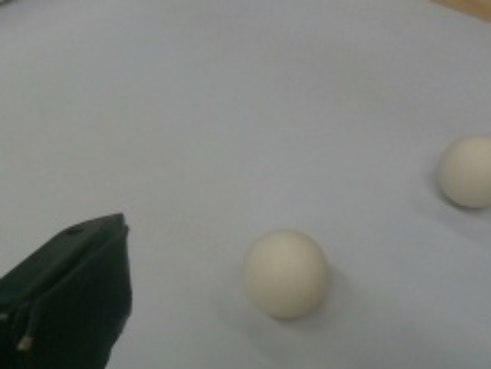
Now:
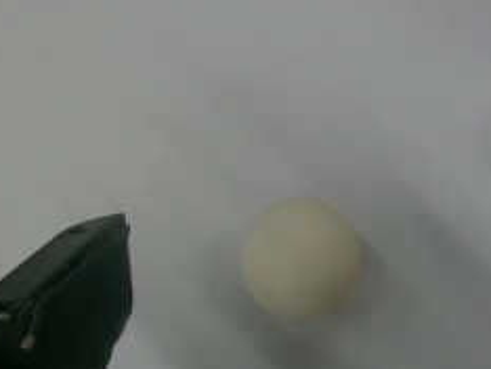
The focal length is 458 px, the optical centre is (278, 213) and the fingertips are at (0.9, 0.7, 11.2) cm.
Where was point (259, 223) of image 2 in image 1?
[253, 245]
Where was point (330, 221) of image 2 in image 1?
[308, 243]
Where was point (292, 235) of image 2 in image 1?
[278, 249]
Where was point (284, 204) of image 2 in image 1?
[271, 232]
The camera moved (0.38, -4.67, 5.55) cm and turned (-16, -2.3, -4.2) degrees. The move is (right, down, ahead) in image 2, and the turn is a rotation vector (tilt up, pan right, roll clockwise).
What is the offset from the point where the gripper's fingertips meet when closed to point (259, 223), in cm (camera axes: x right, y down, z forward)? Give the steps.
Same point in image 1: (253, 245)
Lens distortion: small
With the camera's turn undone = (253, 245) rotated by (16, 2.3, 4.2) degrees = (274, 114)
Disparity in y = 114 - 223 = -109 px
Pixels from centre = 114 - 213 = -99 px
Depth = (focal length * move down - pixels from centre * move ahead) / disparity = (458 * (-4.67) - (-99) * 5.55) / (-109) = (-2138.86 - (-549.45)) / (-109) = -1589.41 / (-109) = 14.6 cm
Right of the camera = (x - centre x) * depth / focal length = (259 - 278) * 14.6 / 458 = -0.6 cm
Down from the camera = (y - centre y) * depth / focal length = (223 - 213) * 14.6 / 458 = 0.3 cm
From the fingertips = (right, down, depth) - fingertips = (-0.6, 0.3, 14.6) - (0.9, 0.7, 11.2) = (-1.5, -0.4, 3.4) cm
If I closed now, would that point be between the fingertips? no
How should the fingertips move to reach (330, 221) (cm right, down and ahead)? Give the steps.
Same point in image 1: (308, 243)
Lens distortion: small
With the camera's turn undone = (308, 243) rotated by (16, 2.3, 4.2) degrees = (330, 116)
Disparity in y = 116 - 221 = -105 px
Pixels from centre = 116 - 213 = -97 px
Depth = (focal length * move down - pixels from centre * move ahead) / disparity = (458 * (-4.67) - (-97) * 5.55) / (-105) = (-2138.86 - (-538.35)) / (-105) = -1600.51 / (-105) = 15.2 cm
Right of the camera = (x - centre x) * depth / focal length = (330 - 278) * 15.2 / 458 = 1.7 cm
Down from the camera = (y - centre y) * depth / focal length = (221 - 213) * 15.2 / 458 = 0.3 cm
From the fingertips = (right, down, depth) - fingertips = (1.7, 0.3, 15.2) - (0.9, 0.7, 11.2) = (0.8, -0.4, 4.0) cm
If I closed now, would that point be between the fingertips? no
